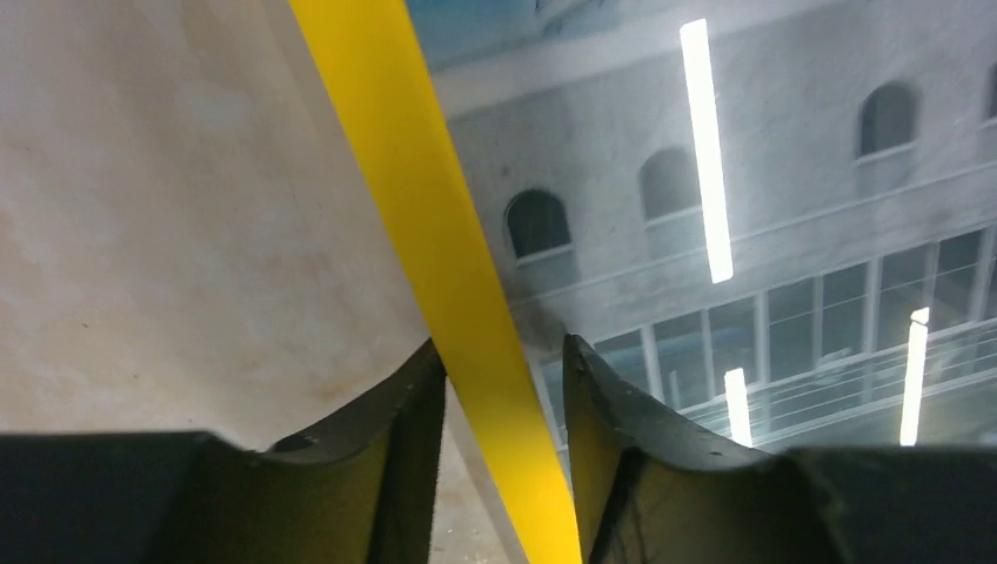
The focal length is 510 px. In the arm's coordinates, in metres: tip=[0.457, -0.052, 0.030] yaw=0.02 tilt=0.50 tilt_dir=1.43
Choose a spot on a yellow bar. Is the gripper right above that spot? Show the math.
Yellow bar: at (358, 32)
Spot straight below the gripper: (506, 347)
Gap right in the image ~ -0.030 m
Gap up in the image ~ 0.082 m
Image right, in the arm's axes = (cos(yaw), sin(yaw)) = (cos(0.02), sin(0.02)) = (1.000, 0.020)
Image up, in the arm's axes = (-sin(yaw), cos(yaw)) = (-0.020, 1.000)
Move = gap right * image right + gap up * image up = -0.030 * (1.000, 0.020) + 0.082 * (-0.020, 1.000) = (-0.032, 0.081) m
Goal = tip + move = (0.457, -0.052) + (-0.032, 0.081) = (0.425, 0.029) m
Distance to move = sqrt((-0.032)**2 + 0.081**2) = 0.087 m
Lined up (within 0.02 m)? 0.087 >= 0.02, so no
